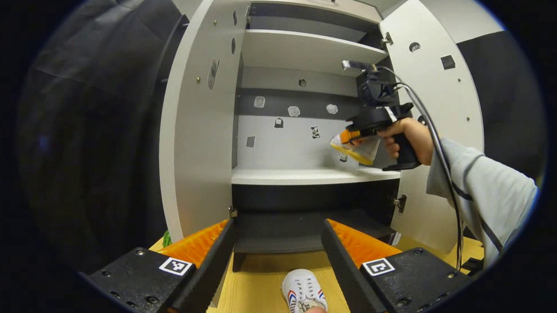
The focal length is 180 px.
lens-to-open shoe cabinet near column 307, row 50 distance:
48.9cm
true distance the open shoe cabinet near column 307, row 50 to the point at column 376, row 126:
39.9cm
lens-to-point at column 239, row 41 distance:
32.2cm
